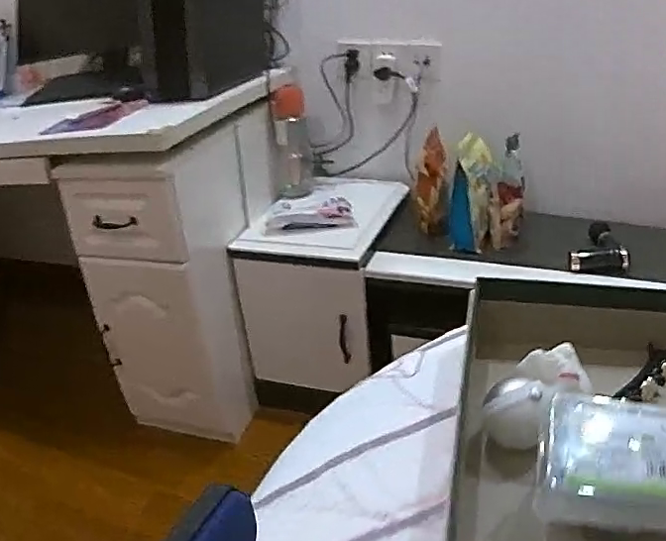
Operator: How far is point <229, 49> from me, looking through this camera? Roughly is fine. Use a full sentence.
Robot: The estimated depth of point <229, 49> from the camera is 1.3 m.
Operator: I'd like to know the distance between point <224, 369> and point <78, 482>. Roughly is fine. Tell me briefly.
Robot: From point <224, 369> to point <78, 482> it is 0.5 m.
Operator: nearer the camera? point <166, 467> or point <43, 77>
Use a full sentence.
Robot: In this photo, of point <166, 467> and point <43, 77>, the one closer to the camera is point <166, 467>.
Operator: What is the distance between point <286, 182> and point <166, 467>, measured point to point? Roughly is fine. Tell me briefly.
Robot: The straight-line distance between point <286, 182> and point <166, 467> is 0.7 m.
